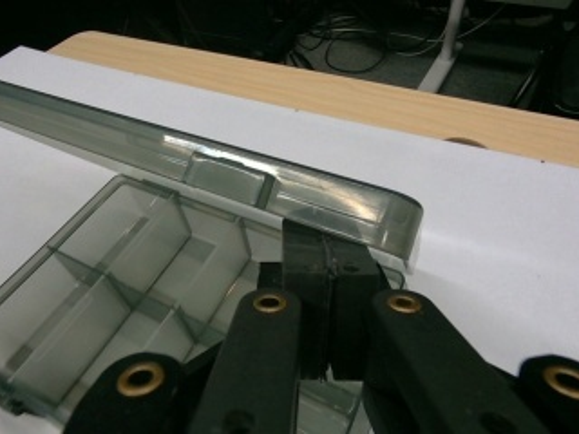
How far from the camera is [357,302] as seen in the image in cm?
7.5

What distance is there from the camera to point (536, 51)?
153.5 centimetres

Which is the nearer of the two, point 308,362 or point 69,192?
point 308,362

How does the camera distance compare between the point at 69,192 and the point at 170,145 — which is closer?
the point at 170,145

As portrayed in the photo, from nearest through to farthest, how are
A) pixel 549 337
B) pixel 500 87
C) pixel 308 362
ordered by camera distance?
pixel 308 362 → pixel 549 337 → pixel 500 87

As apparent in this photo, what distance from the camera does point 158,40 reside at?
146.6 centimetres

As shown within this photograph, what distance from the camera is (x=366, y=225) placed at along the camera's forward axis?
83 mm

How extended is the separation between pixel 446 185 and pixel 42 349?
265 mm

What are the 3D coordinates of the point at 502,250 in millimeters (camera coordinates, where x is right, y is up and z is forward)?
(132, -21, 246)

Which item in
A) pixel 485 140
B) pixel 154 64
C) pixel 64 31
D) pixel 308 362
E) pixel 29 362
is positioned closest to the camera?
pixel 308 362

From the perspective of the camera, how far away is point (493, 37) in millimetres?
1631

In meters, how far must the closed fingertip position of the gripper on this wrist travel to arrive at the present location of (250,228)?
0.121

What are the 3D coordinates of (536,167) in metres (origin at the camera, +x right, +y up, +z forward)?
(0.177, 0.036, 0.285)

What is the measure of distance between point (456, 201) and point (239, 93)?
259 millimetres

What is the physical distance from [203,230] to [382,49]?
5.314ft

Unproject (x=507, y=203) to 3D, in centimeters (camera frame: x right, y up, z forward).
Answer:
(14.8, 0.9, 26.8)

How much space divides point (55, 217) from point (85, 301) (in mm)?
129

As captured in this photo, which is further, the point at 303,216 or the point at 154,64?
the point at 154,64

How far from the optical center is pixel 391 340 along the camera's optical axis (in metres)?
0.063

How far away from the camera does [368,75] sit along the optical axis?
1532 millimetres

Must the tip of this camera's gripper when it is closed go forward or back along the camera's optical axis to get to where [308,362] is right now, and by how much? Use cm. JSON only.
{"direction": "back", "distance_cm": 3.6}

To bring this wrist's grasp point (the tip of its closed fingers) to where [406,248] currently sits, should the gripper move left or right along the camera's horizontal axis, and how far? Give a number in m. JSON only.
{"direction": "right", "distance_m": 0.018}

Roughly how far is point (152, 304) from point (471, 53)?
170.6cm

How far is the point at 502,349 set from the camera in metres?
0.208

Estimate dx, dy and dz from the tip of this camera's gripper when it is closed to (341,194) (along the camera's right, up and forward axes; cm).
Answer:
(0.4, 1.3, -2.9)

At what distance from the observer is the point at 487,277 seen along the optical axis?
0.236 m

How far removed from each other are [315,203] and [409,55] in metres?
1.718
